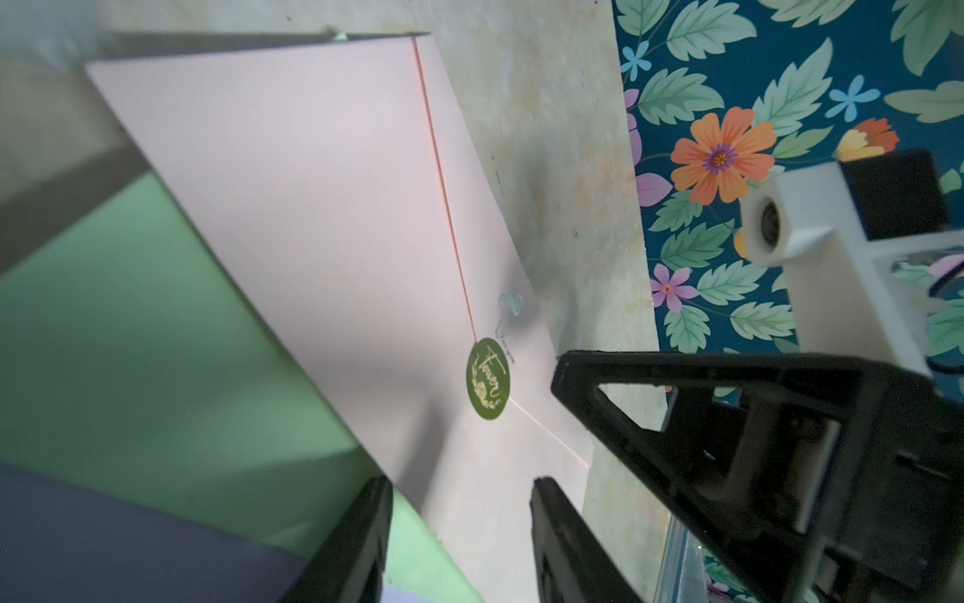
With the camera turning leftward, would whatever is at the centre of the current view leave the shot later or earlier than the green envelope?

earlier

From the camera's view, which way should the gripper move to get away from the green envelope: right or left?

right

